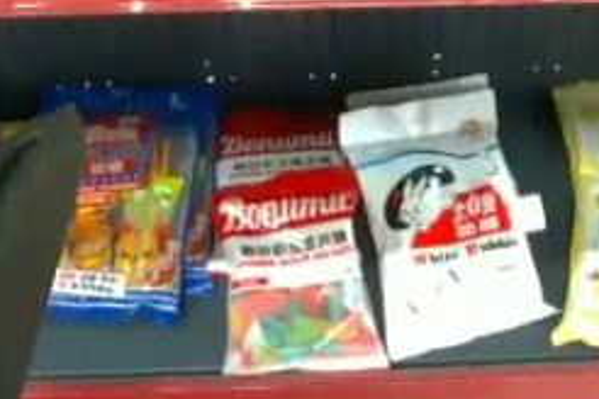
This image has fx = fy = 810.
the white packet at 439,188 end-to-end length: 20.7 cm
